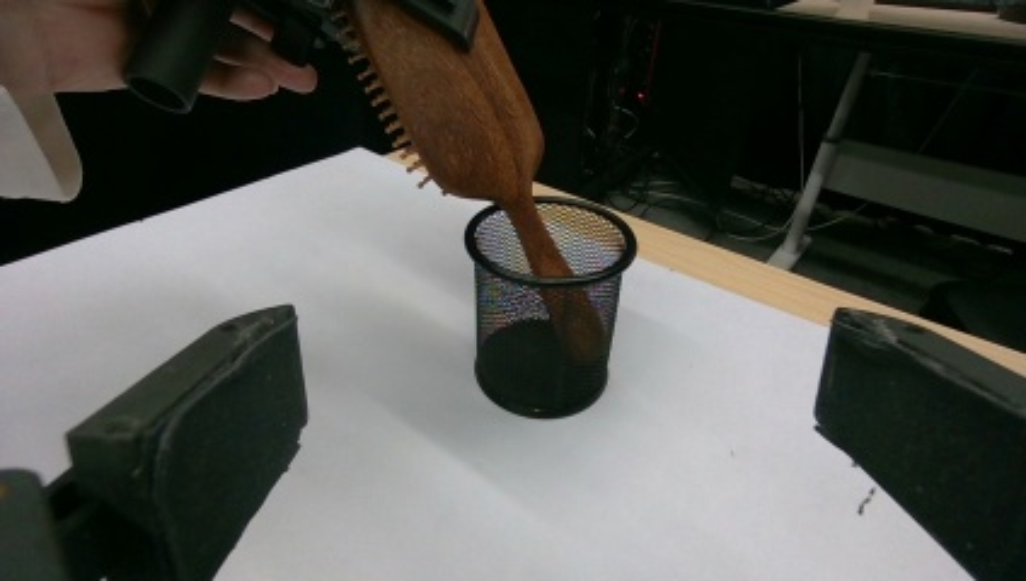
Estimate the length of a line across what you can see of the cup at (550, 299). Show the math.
Actual span ~ 12.8 cm
Endpoints: (550, 197), (550, 417)
Span in pixels = 417 - 197 = 220 px
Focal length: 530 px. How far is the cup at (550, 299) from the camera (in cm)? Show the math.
Distance from the camera = focal length * actual span / span in pixels = 530 * 12.8 / 220 = 30.8 cm
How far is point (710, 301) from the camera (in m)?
0.40
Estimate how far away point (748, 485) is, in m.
0.27
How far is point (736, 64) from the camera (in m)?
1.55
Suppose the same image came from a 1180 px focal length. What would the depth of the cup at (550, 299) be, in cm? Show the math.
Distance from the camera = focal length * actual span / span in pixels = 1180 * 12.8 / 220 = 68.7 cm
